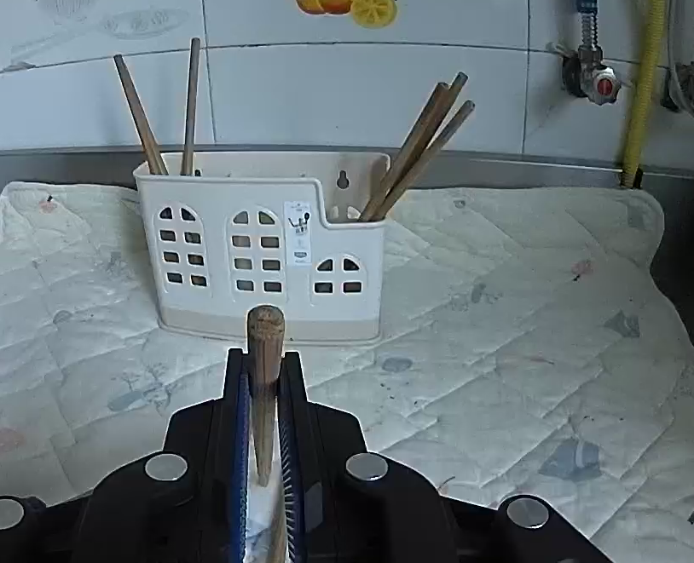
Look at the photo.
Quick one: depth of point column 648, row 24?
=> Maybe 41.2 centimeters.
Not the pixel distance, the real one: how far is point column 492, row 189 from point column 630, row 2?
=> roughly 25.0 centimeters
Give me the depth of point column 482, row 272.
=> About 52.8 centimeters from the camera.
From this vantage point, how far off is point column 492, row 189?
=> Close to 50.5 centimeters.
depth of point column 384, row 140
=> 52.9 centimeters from the camera.
